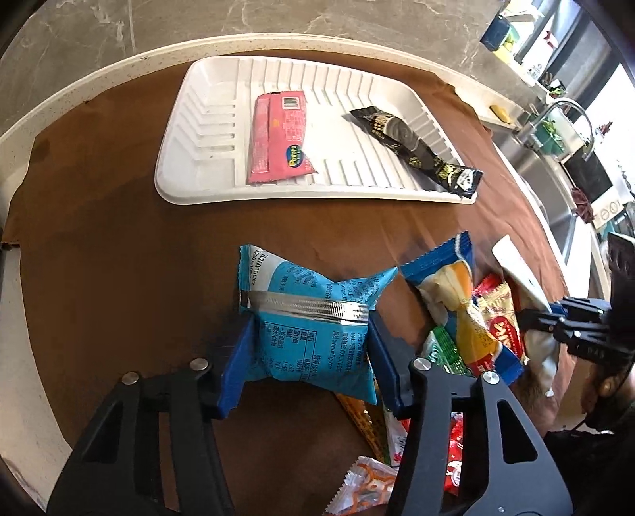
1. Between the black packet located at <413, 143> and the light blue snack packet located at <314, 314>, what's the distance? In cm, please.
About 19.6 cm.
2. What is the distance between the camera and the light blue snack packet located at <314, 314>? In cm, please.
About 10.0 cm.
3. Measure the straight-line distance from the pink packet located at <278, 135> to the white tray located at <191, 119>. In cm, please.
About 7.7 cm.
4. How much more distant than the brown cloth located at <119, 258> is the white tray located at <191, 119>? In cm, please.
About 4.0 cm.
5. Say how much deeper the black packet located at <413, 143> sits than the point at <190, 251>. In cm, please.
About 6.6 cm.
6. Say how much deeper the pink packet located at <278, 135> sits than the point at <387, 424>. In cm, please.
About 6.8 cm.
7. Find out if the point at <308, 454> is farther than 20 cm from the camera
Nope.
